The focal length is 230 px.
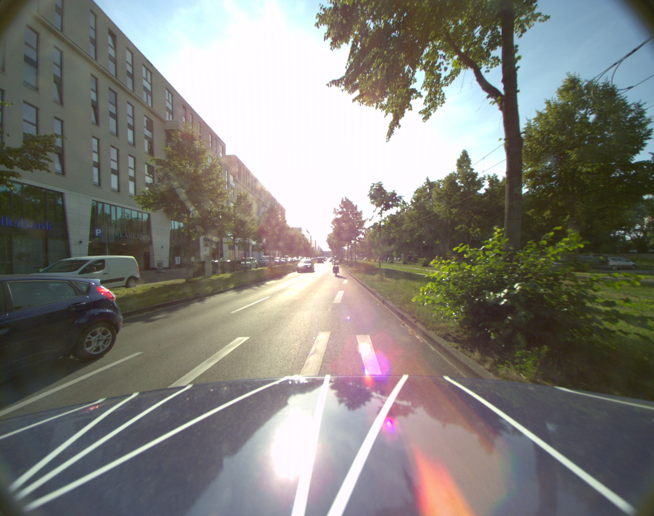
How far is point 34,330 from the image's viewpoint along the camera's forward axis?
9.99 feet

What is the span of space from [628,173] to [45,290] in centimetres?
2157

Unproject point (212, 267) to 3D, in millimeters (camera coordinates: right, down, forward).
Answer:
(-10094, 620, 19945)

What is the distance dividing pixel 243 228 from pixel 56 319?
2036 centimetres

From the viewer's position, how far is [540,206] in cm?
1529

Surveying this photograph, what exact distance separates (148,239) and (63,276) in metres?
21.5

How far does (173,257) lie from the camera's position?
3222cm

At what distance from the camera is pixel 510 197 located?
387 centimetres

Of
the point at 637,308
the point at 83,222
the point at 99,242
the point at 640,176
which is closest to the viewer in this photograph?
the point at 637,308

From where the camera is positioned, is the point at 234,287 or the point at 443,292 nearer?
the point at 443,292

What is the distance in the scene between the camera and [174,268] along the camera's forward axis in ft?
105

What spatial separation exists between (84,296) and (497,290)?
6.90 m

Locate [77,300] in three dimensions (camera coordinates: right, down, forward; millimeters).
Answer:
(-4020, 638, 3679)

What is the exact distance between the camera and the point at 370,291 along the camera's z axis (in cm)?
1025

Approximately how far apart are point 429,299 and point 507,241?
14.1 feet

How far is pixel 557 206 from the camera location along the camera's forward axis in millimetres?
15151

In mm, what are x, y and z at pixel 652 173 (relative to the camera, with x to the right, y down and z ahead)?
(16121, -4334, 11417)

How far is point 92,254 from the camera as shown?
80.5ft

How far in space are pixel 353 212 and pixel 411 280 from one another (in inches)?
732

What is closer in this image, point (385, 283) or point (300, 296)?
point (300, 296)

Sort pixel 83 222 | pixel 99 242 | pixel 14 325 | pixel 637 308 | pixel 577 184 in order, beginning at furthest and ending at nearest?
pixel 99 242, pixel 83 222, pixel 577 184, pixel 637 308, pixel 14 325

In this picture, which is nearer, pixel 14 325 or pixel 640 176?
pixel 14 325

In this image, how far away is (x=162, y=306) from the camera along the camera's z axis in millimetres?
8274
